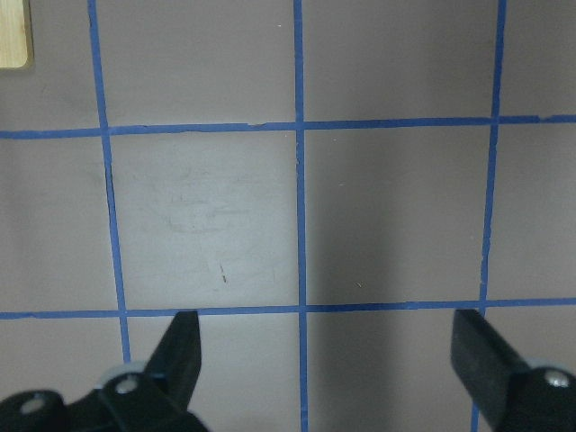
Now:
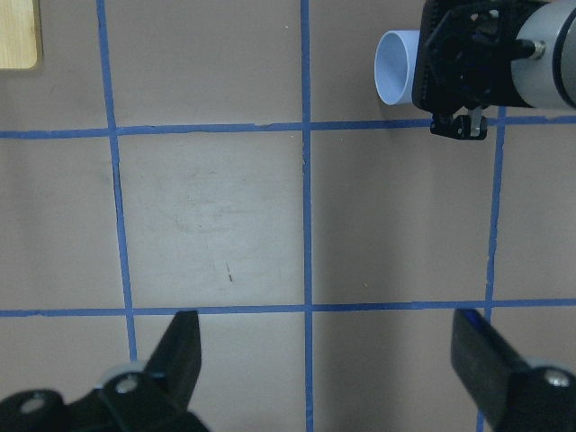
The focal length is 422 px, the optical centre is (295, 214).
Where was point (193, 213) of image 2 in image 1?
[186, 214]
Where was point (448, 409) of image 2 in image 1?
[443, 408]
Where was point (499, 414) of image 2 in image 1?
on the gripper
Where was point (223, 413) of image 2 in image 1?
[217, 415]
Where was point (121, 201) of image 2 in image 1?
[114, 201]
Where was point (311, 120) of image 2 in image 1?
[305, 119]
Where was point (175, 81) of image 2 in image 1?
[168, 81]
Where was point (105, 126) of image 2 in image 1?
[97, 126]
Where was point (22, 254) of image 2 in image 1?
[14, 255]
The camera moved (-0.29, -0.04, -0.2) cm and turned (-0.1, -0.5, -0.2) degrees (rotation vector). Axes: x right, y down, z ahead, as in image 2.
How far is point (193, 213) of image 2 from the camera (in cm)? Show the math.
In image 1: (186, 214)
Lens distortion: small
With the camera's turn undone = (186, 214) rotated by (0.1, 0.5, 0.2) degrees = (190, 213)
Parallax in x = 190 - 193 = -3 px, too small to triangulate
Depth ≈ 54.2 cm
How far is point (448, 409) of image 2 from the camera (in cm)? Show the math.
In image 1: (443, 408)
Lens distortion: small
With the camera's turn undone = (443, 408) rotated by (0.1, 0.5, 0.2) degrees = (446, 408)
Parallax in x = 446 - 448 = -2 px, too small to triangulate
Depth ≈ 59.5 cm
